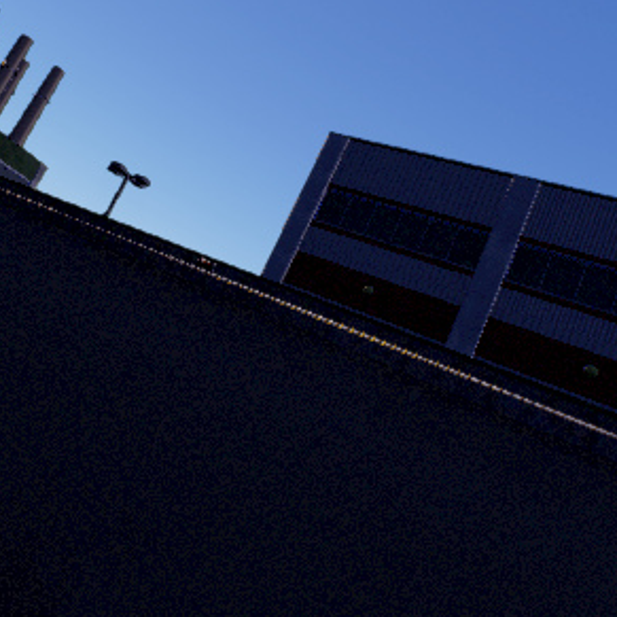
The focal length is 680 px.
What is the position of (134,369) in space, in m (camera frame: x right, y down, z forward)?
(-1.19, 0.40, 4.59)

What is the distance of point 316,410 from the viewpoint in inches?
162

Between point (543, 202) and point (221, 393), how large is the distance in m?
24.1

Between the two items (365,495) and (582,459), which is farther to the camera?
(365,495)

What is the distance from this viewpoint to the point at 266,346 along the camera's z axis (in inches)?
171

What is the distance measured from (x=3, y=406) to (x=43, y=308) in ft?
2.46

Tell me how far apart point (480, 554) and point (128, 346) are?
8.11 feet

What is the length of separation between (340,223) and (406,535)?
25244 mm

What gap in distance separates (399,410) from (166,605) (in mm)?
1724

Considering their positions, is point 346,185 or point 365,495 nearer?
point 365,495

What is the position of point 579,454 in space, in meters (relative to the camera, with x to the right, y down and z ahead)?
(1.30, 0.68, 3.66)

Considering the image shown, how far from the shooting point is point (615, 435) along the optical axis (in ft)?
11.9

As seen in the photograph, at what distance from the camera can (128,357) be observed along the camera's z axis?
4.63m

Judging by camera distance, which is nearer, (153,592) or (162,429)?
(153,592)

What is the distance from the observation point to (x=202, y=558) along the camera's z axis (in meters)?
4.08

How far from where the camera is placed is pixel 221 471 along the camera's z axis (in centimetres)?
419

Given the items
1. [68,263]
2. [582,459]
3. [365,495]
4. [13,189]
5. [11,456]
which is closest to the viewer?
[582,459]

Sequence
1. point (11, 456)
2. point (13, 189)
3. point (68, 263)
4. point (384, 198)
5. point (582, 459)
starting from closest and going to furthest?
point (582, 459), point (11, 456), point (68, 263), point (13, 189), point (384, 198)

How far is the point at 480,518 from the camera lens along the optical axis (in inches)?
146

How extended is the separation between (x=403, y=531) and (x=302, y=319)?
1.30 metres

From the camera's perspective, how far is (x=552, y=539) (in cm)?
359

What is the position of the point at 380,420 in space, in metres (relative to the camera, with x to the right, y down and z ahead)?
(0.37, 0.60, 4.00)

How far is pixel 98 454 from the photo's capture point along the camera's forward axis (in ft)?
14.7
